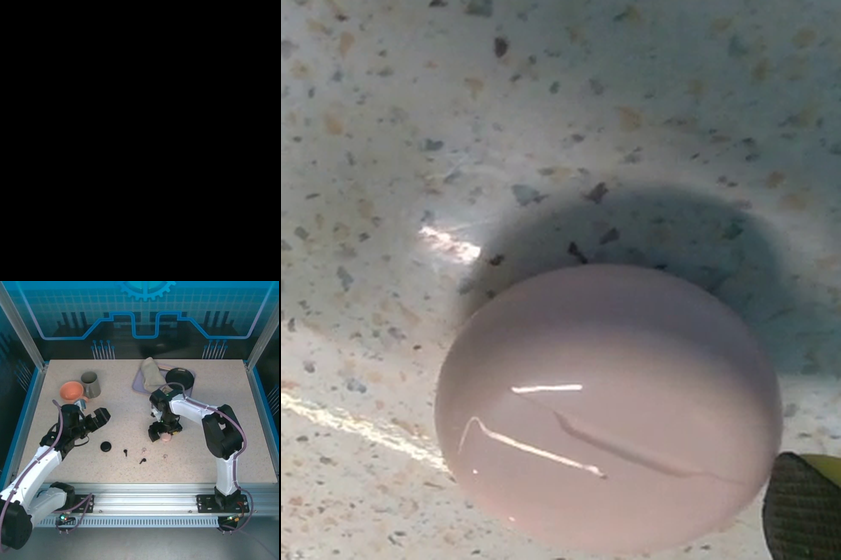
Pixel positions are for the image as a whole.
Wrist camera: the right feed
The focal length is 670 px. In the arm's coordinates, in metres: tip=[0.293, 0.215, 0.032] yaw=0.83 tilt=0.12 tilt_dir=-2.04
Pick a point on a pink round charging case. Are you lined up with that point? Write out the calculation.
Pink round charging case: at (610, 406)
Going straight down, the gripper lands at: (487, 480)
Error right in the image ≈ 0.016 m
Error up in the image ≈ 0.015 m
Image right, in the arm's axes = (cos(yaw), sin(yaw)) = (cos(0.83), sin(0.83)) = (0.675, 0.738)
Image up, in the arm's axes = (-sin(yaw), cos(yaw)) = (-0.738, 0.675)
Move = error right × image right + error up × image up = 0.016 × (0.675, 0.738) + 0.015 × (-0.738, 0.675) = (0.000, 0.022) m
Target = tip + move = (0.293, 0.215) + (0.000, 0.022) = (0.293, 0.237) m
Distance to move = √(0.000² + 0.022²) = 0.022 m
Lined up (within 0.02 m)? 0.022 ≥ 0.02, so no
